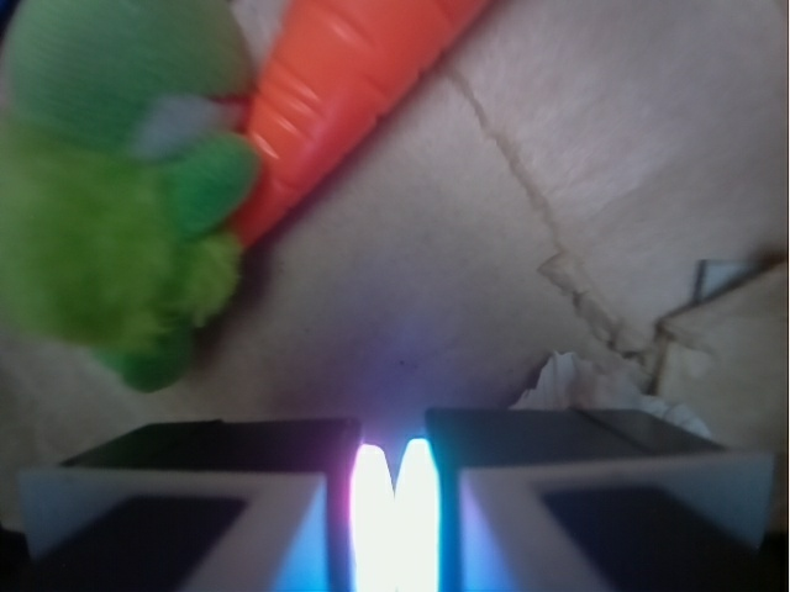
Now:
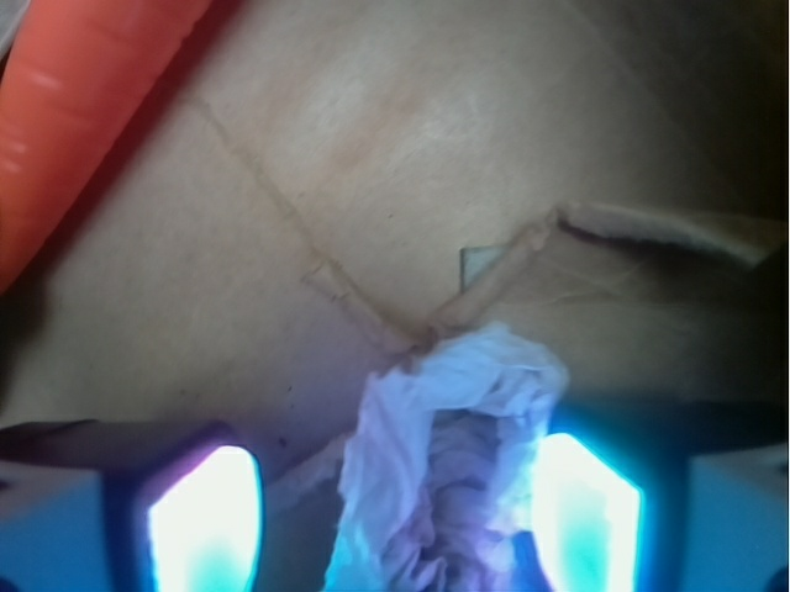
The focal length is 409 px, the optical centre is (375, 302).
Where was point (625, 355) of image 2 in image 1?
out of view
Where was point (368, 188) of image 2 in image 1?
[623, 188]
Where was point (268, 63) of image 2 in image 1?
[539, 45]
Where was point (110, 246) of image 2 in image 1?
[344, 216]
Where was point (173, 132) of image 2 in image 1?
[427, 106]
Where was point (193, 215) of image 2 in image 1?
[437, 194]
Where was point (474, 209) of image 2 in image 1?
[720, 223]
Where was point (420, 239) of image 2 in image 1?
[663, 246]
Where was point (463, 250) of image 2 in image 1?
[703, 262]
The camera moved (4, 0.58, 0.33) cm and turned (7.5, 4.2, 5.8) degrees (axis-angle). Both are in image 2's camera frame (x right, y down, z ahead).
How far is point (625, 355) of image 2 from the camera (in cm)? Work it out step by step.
Match in image 1: out of view, so can't triangulate
Estimated depth ≈ 7.1 cm
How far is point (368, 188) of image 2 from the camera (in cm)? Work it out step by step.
Match in image 1: (623, 188)
Lens distortion: too large to triangulate
Estimated depth ≈ 7.6 cm
